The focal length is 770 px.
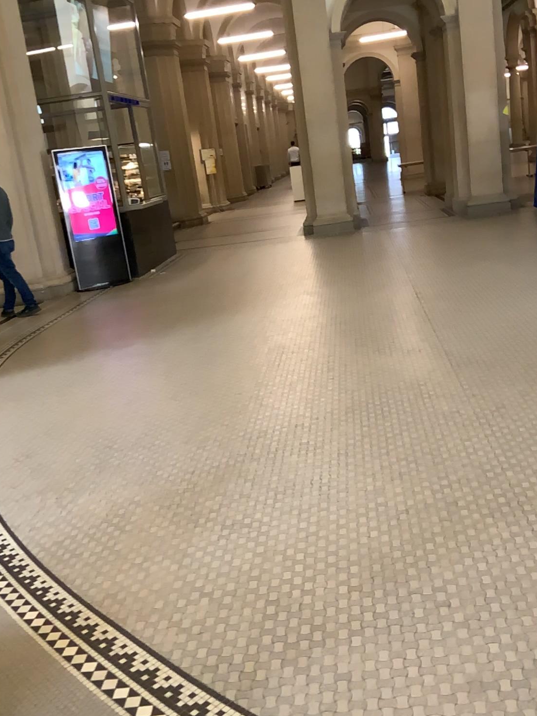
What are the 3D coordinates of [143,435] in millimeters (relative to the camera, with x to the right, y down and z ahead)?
(-698, 431, 4353)

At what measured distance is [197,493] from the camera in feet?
11.5

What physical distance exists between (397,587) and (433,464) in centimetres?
99

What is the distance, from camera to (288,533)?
9.98 ft

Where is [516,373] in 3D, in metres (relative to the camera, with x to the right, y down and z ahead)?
(1.45, 0.09, 4.49)

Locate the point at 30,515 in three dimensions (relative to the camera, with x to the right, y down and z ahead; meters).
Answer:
(-1.07, 0.71, 3.53)

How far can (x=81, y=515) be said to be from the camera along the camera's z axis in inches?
136

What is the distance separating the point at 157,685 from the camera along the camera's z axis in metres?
2.26

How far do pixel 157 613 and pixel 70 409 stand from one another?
2551mm

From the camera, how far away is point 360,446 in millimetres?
3792

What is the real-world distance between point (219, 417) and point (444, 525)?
185cm

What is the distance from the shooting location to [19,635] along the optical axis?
8.61 ft

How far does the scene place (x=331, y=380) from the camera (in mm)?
4820

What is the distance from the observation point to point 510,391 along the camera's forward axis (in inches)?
166

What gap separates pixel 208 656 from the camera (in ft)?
7.75
